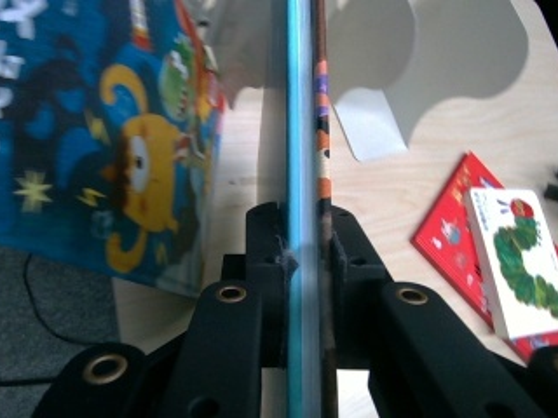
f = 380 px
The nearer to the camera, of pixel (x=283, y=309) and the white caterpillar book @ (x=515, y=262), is pixel (x=283, y=309).
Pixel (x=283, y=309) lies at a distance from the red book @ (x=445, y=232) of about 42.7 cm.
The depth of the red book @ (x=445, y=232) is 45.9 cm.
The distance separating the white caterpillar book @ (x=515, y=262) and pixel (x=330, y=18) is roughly 36.3 cm.
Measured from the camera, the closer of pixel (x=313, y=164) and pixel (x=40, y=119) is pixel (x=313, y=164).
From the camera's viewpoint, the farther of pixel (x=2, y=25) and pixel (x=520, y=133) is pixel (x=520, y=133).
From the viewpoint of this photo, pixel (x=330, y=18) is 40.6 cm away.
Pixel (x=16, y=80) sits 14.3 cm from the camera.
